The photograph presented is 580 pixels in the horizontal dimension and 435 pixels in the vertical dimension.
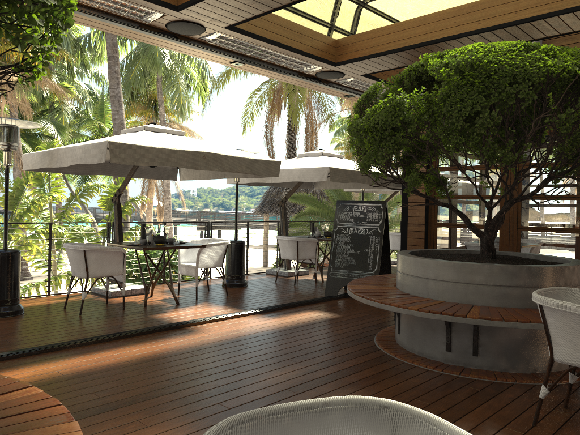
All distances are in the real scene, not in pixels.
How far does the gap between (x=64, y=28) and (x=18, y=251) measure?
16.1ft

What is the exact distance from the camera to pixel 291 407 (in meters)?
1.20

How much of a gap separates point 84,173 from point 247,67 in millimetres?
2866

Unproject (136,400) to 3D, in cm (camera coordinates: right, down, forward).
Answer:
(-98, 123, 322)

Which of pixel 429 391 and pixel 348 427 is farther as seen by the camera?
pixel 429 391

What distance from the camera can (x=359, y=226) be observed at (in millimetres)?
7207

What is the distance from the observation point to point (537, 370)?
3.91 m

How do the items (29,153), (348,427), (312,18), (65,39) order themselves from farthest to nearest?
(65,39)
(29,153)
(312,18)
(348,427)

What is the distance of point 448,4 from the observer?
632cm

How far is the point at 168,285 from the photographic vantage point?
6.45 metres

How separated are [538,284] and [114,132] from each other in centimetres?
1232

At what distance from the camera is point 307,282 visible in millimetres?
8543

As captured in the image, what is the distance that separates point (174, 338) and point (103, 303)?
1.99 m

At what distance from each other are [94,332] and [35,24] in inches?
169

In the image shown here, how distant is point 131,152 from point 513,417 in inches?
158

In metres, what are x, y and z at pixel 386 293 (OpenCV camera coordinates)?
(0.84, 0.75, 4.40)

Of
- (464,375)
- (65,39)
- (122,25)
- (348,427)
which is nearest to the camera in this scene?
(348,427)

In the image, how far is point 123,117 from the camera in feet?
45.6

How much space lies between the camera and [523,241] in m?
7.19

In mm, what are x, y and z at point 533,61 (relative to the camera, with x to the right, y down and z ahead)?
(1668, -1004, 3443)

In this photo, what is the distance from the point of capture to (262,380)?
365 centimetres

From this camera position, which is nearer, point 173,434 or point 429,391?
point 173,434

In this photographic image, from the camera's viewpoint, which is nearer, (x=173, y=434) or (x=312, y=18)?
(x=173, y=434)
